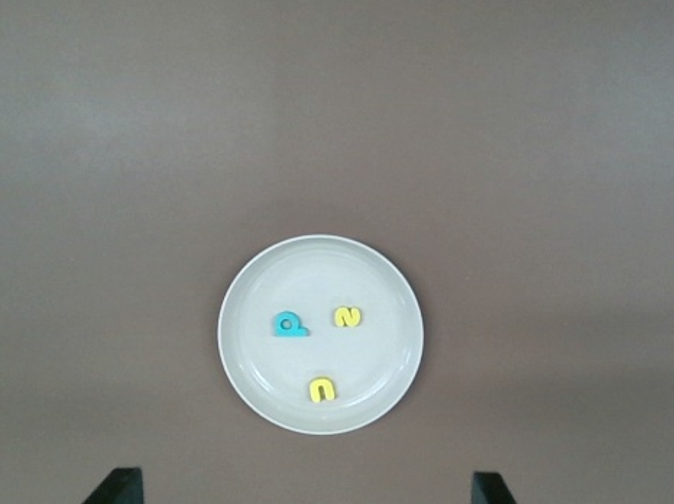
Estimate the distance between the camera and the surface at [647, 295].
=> 540 millimeters
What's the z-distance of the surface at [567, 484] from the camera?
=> 563 millimeters
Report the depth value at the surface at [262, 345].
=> 557 millimeters
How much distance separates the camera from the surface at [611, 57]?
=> 521 millimeters
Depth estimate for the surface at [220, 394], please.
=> 573 millimeters
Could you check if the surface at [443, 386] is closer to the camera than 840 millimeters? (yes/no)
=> yes
